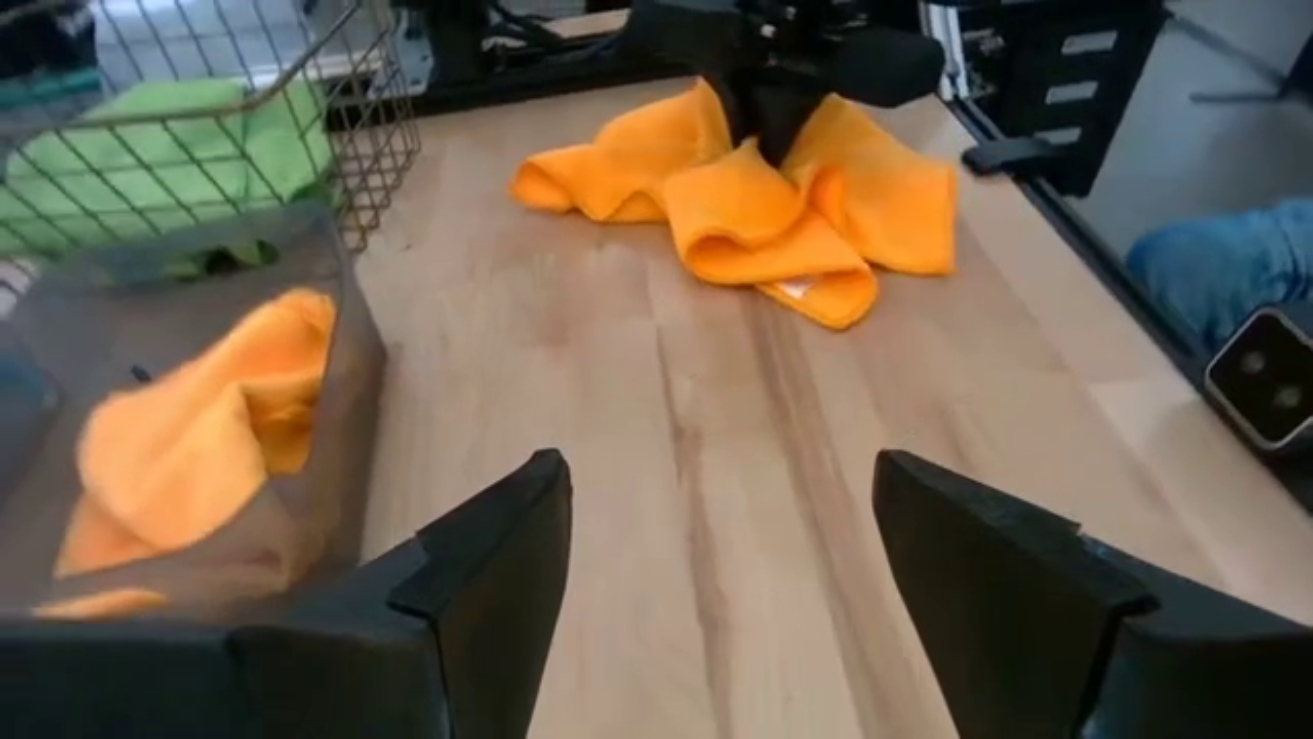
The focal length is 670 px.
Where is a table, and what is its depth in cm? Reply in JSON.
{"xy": [717, 575], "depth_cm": 25.9}
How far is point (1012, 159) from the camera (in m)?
0.415
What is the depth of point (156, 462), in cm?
25.6
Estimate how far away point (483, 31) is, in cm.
55.0
